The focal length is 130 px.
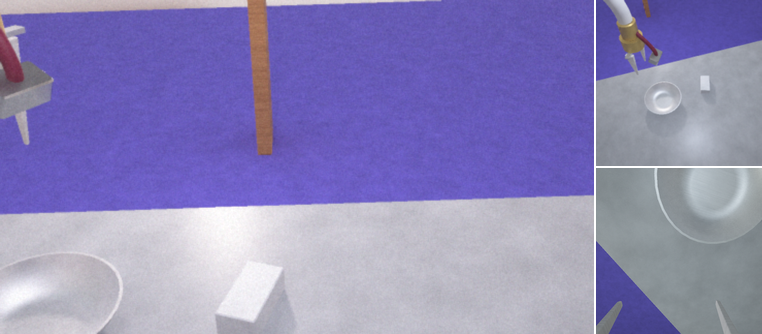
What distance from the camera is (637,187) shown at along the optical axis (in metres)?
0.191

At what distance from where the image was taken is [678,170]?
0.577 feet

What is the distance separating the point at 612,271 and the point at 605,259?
0.433ft

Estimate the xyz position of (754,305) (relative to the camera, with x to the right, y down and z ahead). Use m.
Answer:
(0.170, 0.124, 0.270)

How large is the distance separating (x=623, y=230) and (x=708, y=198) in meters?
0.144

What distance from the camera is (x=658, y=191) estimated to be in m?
0.162

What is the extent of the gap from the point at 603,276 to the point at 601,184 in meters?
1.239

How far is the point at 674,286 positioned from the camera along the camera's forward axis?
0.823 feet

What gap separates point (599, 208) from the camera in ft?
0.659

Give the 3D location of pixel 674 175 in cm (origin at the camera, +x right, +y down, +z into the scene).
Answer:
(-0.6, -10.1, 17.5)

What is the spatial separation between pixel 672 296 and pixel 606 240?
0.526 ft

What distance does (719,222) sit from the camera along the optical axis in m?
0.198

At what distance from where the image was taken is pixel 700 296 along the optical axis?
0.260 meters

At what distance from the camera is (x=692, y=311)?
275 mm

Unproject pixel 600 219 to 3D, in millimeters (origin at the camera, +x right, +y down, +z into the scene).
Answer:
(-123, -49, 207)

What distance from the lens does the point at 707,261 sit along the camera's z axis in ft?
0.761
